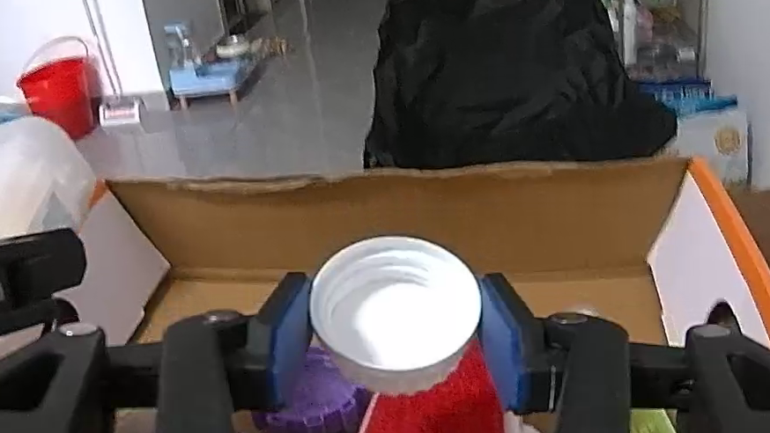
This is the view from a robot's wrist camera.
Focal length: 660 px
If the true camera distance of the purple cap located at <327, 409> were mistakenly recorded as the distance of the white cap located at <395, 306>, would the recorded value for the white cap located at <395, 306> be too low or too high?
too high
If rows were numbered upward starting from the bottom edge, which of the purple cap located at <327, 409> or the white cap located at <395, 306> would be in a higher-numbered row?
the white cap
